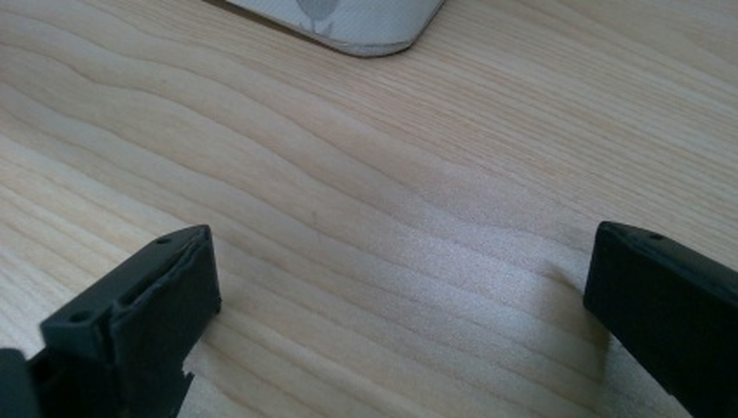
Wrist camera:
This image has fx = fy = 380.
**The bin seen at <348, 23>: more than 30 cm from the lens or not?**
No

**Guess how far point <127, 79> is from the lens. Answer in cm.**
13.1 cm

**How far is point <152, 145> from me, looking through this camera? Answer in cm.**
11.9 cm

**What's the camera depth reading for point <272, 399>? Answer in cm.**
8.7 cm

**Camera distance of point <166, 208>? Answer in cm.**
10.9 cm

